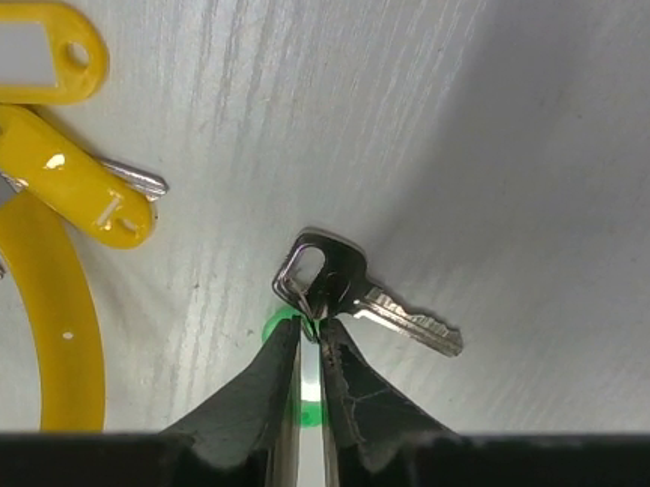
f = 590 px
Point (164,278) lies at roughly 16.6 centimeters from the camera.
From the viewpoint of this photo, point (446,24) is 11.3 centimeters away.
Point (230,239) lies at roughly 15.3 centimeters from the camera.
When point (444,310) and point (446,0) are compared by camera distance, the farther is point (444,310).
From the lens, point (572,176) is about 12.3 centimeters away.
